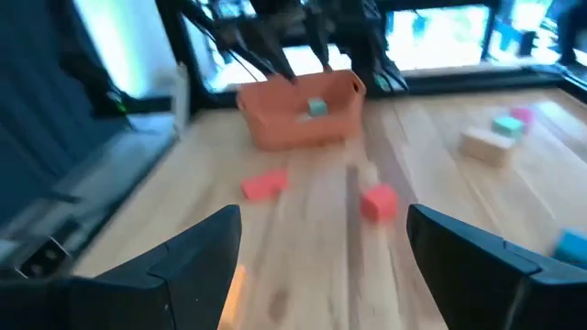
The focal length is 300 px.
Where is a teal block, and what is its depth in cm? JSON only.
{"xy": [316, 104], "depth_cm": 55.2}
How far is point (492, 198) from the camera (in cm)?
35.5
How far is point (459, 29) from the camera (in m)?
2.58
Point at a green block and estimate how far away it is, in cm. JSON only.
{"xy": [508, 126], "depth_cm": 42.2}
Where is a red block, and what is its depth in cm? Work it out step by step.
Position in the image: (261, 187)
Opposite edges: (243, 192), (287, 179)
Size in pixels = √((287 − 243)² + (192 − 179)²) = 46 px
Actual size ≈ 6.2 cm
Distance from the camera = focal length × actual size / size in pixels = 300 × 6.2 / 46 = 40.4 cm
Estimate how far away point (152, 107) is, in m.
0.70
